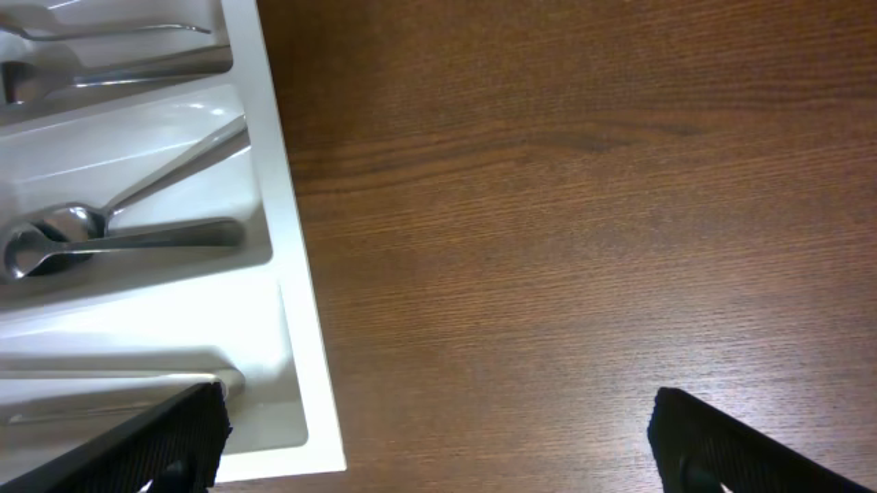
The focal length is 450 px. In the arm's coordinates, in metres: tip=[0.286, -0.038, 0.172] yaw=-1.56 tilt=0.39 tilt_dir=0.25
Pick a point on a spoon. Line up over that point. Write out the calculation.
Spoon: pixel (29, 247)
Going straight down, the gripper lands at: (463, 285)
Gap right in the image: about -0.294 m
Gap up in the image: about 0.020 m
Image right, in the arm's axes = (cos(yaw), sin(yaw)) = (cos(-1.56), sin(-1.56)) = (0.011, -1.000)
Image up, in the arm's axes = (-sin(yaw), cos(yaw)) = (1.000, 0.011)
Move = gap right * image right + gap up * image up = -0.294 * (0.011, -1.000) + 0.020 * (1.000, 0.011) = (0.017, 0.294) m
Goal = tip + move = (0.286, -0.038) + (0.017, 0.294) = (0.303, 0.256) m
Distance to move = sqrt(0.017^2 + 0.294^2) = 0.294 m
Lined up before moving (within 0.02 m)? 0.294 >= 0.02, so no
